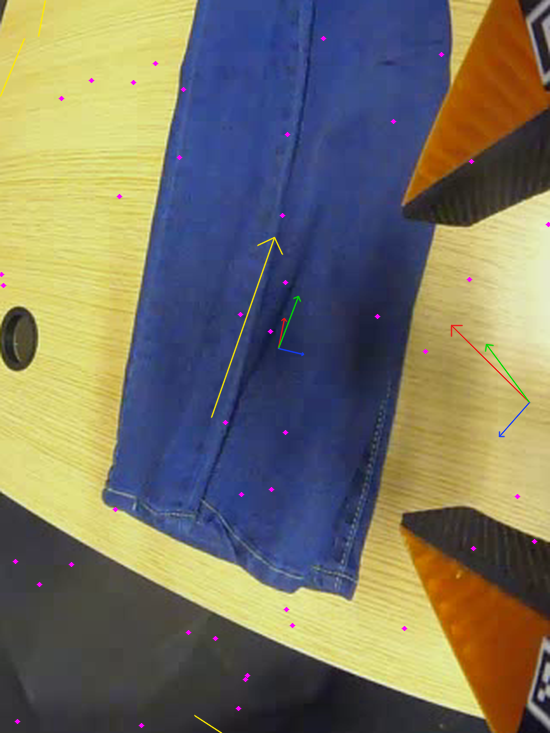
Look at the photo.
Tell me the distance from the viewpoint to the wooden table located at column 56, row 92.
36.1 centimeters
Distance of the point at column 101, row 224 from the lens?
34.0 centimeters
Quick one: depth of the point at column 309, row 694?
69.6 centimeters
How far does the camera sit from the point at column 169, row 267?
31.0 centimeters
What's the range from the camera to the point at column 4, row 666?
39.8 centimeters
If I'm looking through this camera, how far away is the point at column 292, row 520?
28.2 centimeters
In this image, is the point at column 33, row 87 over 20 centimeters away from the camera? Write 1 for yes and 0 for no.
1
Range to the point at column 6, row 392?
38.9 centimeters
